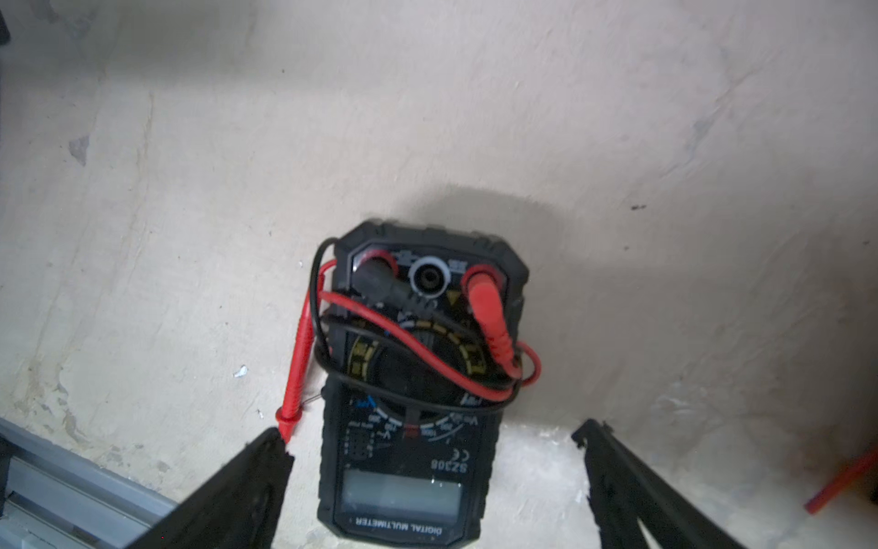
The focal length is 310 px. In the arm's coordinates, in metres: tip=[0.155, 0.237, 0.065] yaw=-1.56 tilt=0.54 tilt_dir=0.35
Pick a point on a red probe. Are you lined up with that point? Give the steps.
Red probe: at (297, 370)
Spot straight below the gripper: (443, 425)
Error right in the image ≈ -0.076 m
Error up in the image ≈ 0.008 m
Image right, in the arm's axes = (cos(yaw), sin(yaw)) = (cos(-1.56), sin(-1.56)) = (0.011, -1.000)
Image up, in the arm's axes = (-sin(yaw), cos(yaw)) = (1.000, 0.011)
Move = error right × image right + error up × image up = -0.076 × (0.011, -1.000) + 0.008 × (1.000, 0.011) = (0.007, 0.076) m
Target = tip + move = (0.155, 0.237) + (0.007, 0.076) = (0.162, 0.313) m
Distance to move = √(0.007² + 0.076²) = 0.076 m
Lined up (within 0.02 m)? 0.076 ≥ 0.02, so no
